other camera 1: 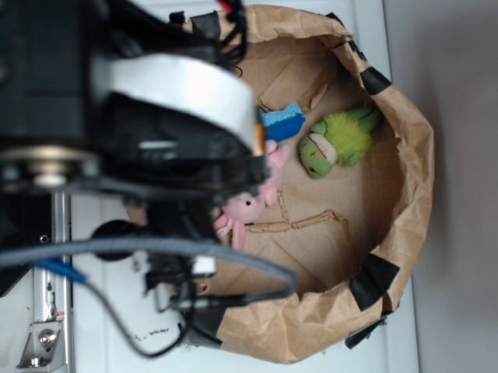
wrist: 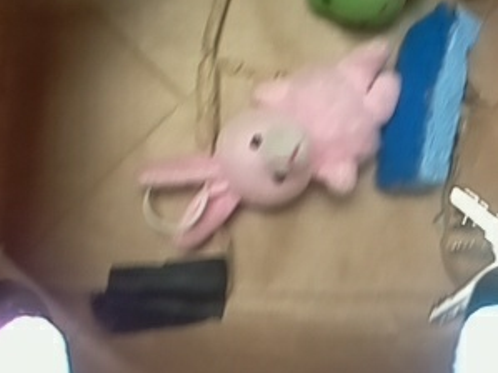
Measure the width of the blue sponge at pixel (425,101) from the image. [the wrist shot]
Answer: 2.4 cm
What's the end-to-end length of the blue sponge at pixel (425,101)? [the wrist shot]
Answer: 7.7 cm
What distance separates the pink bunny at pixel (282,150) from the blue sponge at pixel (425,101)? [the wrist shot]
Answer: 6.2 cm
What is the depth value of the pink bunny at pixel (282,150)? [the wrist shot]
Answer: 19.5 cm
